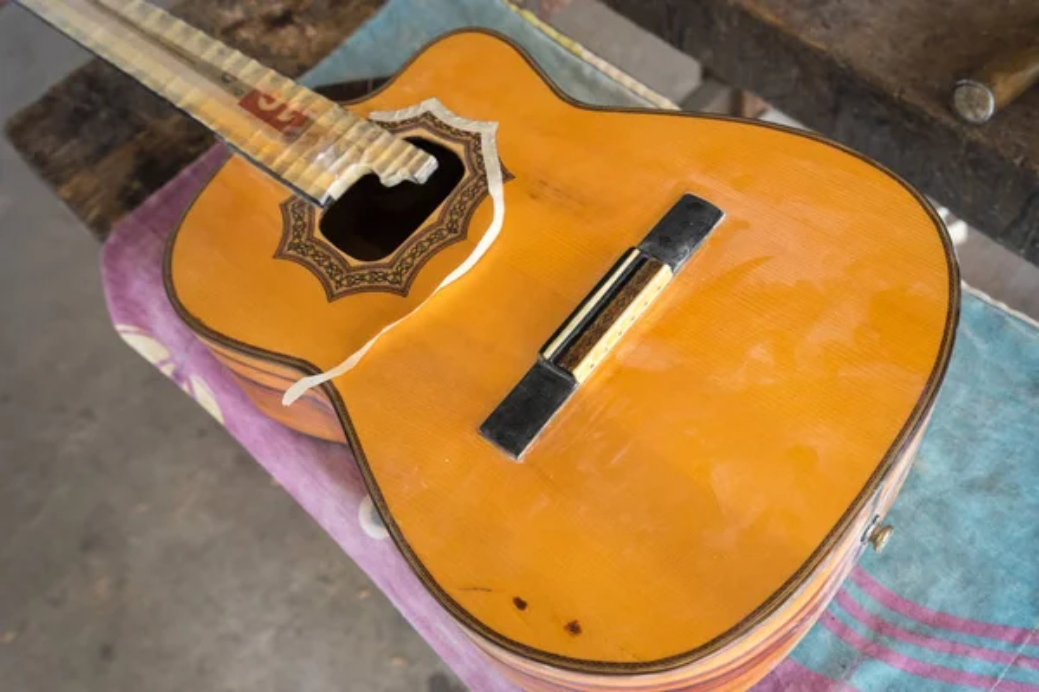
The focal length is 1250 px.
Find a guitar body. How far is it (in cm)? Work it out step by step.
Position in the image: (658, 421)
Endpoints: (174, 241), (908, 462)
Size in the image = sqrt((908 - 174)**2 + (462 - 241)**2) = 767 px
Actual size ~ 42.1 cm
Depth = focal length * actual size / size in the image = 1250 * 42.1 / 767 = 68.6 cm
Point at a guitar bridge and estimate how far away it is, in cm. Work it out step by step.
Position in the image: (598, 326)
Endpoints: (494, 443), (705, 201)
Size in the image = sqrt((705 - 494)**2 + (443 - 201)**2) = 321 px
Actual size ~ 17.8 cm
Depth = focal length * actual size / size in the image = 1250 * 17.8 / 321 = 69.3 cm
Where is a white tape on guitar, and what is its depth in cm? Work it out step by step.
Position in the image: (466, 265)
Endpoints: (290, 403), (490, 123)
Size in the image = sqrt((490 - 290)**2 + (403 - 123)**2) = 344 px
Actual size ~ 21.5 cm
Depth = focal length * actual size / size in the image = 1250 * 21.5 / 344 = 78.1 cm
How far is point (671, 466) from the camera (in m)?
0.651
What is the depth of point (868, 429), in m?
0.644
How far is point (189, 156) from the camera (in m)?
0.938
